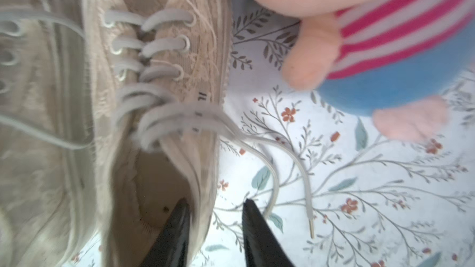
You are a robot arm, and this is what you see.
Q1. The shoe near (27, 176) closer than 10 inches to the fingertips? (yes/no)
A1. Yes.

